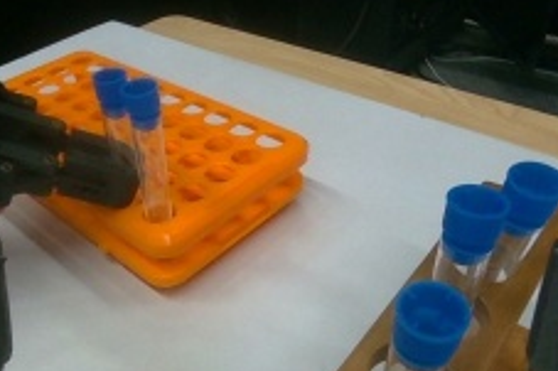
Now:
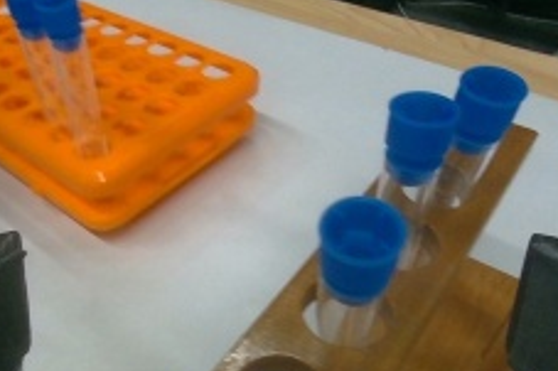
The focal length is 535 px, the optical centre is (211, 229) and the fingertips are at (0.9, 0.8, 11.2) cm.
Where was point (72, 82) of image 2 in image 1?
[149, 156]
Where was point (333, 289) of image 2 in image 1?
[405, 359]
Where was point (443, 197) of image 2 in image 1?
[491, 270]
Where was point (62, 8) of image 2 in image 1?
[146, 95]
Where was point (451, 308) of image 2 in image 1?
out of view
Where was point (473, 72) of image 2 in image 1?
[518, 167]
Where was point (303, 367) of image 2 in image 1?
out of view
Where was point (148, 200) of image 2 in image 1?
[206, 259]
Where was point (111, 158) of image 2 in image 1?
[176, 221]
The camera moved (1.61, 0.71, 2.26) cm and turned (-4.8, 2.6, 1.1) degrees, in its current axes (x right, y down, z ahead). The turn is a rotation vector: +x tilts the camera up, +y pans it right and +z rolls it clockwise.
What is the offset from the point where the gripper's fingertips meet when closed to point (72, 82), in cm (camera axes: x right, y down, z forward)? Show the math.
In image 1: (149, 156)
Lens distortion: small
Corrected for the turn = (149, 156) rotated by (4.8, -2.6, -1.1) degrees = (121, 111)
Parallax in x = 121 - 72 = 49 px
Pixels from centre = 121 - 211 = -90 px
Depth = (focal length * move right - pixels from centre * move ahead) / parallax = (535 * 1.61 - (-90) * 2.26) / 49 = (861.35 - (-203.4)) / 49 = 1064.75 / 49 = 21.7 cm
Right of the camera = (x - centre x) * depth / focal length = (72 - 211) * 21.7 / 535 = -5.6 cm
Down from the camera = (y - centre y) * depth / focal length = (82 - 229) * 21.7 / 535 = -6.0 cm
From the fingertips = (right, down, depth) - fingertips = (-5.6, -6.0, 21.7) - (0.9, 0.8, 11.2) = (-6.5, -6.8, 10.5) cm
Is that point where the fingertips would close? no
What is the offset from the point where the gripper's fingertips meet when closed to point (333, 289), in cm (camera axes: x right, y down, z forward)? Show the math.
In image 1: (405, 359)
Lens distortion: small
Corrected for the turn = (405, 359) rotated by (4.8, -2.6, -1.1) degrees = (377, 307)
Parallax in x = 377 - 333 = 44 px
Pixels from centre = 377 - 211 = 166 px
Depth = (focal length * move right - pixels from centre * move ahead) / parallax = (535 * 1.61 - 166 * 2.26) / 44 = (861.35 - 375.16) / 44 = 486.19 / 44 = 11.0 cm
Right of the camera = (x - centre x) * depth / focal length = (333 - 211) * 11.0 / 535 = 2.5 cm
Down from the camera = (y - centre y) * depth / focal length = (289 - 229) * 11.0 / 535 = 1.2 cm
From the fingertips = (right, down, depth) - fingertips = (2.5, 1.2, 11.0) - (0.9, 0.8, 11.2) = (1.6, 0.4, -0.2) cm
Is that point where the fingertips would close? yes
